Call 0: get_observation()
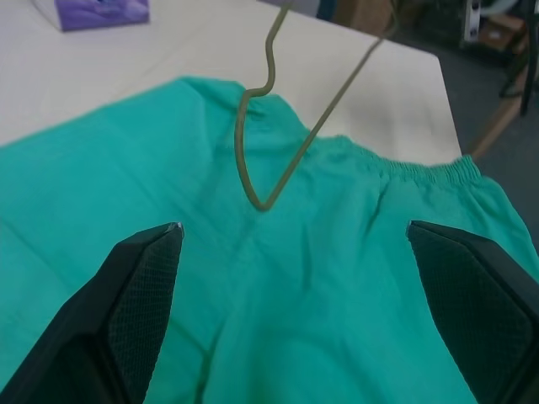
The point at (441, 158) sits 15.0 inches from the camera.
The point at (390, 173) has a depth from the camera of 12.2 inches.
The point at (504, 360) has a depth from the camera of 2.5 inches.
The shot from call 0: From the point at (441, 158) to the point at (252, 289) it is 11.5 inches.
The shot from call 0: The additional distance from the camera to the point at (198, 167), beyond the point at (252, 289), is 2.1 inches.
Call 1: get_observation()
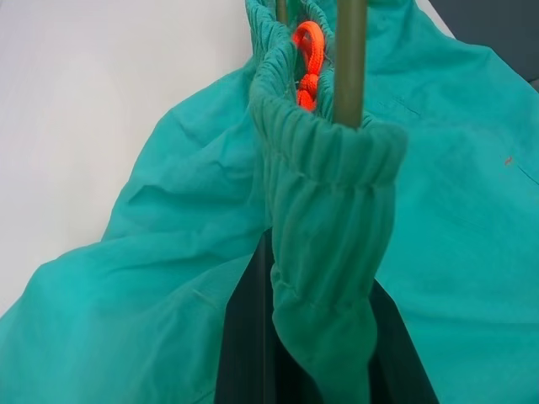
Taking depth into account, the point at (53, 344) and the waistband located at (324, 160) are 5.5 inches apart.
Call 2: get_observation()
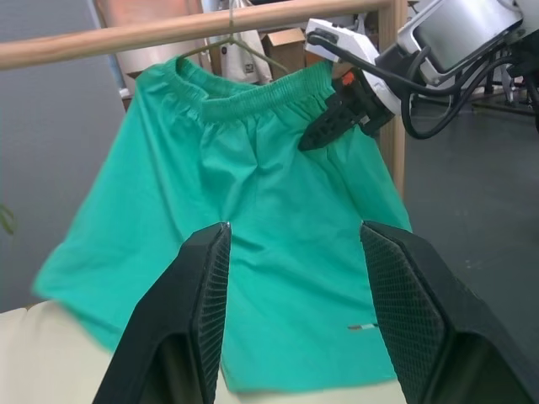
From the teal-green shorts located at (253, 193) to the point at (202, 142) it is 3.2 inches.
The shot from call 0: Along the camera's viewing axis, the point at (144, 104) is 11.3 inches out.
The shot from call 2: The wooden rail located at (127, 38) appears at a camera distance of 15.1 inches.
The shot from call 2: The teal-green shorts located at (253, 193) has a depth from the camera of 15.4 inches.
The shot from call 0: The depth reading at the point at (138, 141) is 10.4 inches.
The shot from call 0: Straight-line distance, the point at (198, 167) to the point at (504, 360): 8.9 inches.
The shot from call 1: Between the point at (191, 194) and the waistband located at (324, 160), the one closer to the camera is the waistband located at (324, 160).
